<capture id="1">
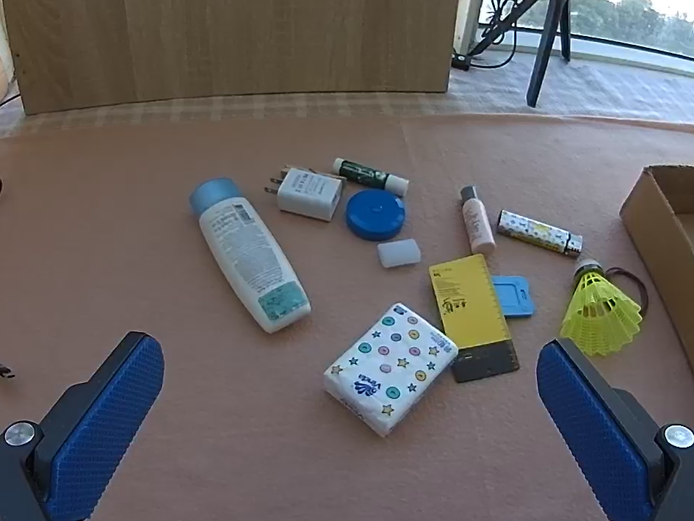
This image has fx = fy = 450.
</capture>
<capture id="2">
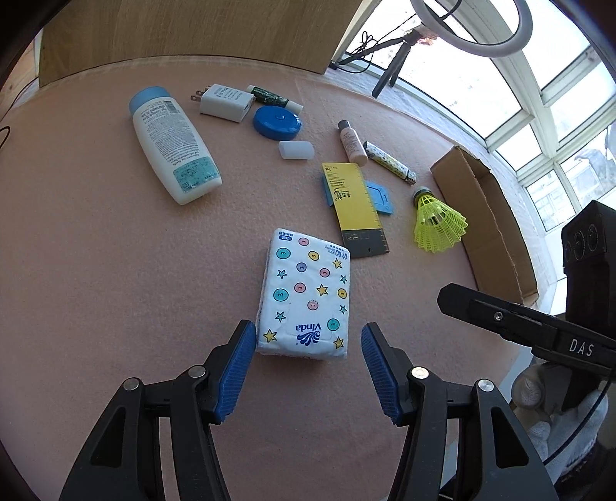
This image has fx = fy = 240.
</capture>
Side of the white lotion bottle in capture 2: left.
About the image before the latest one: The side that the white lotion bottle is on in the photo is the left.
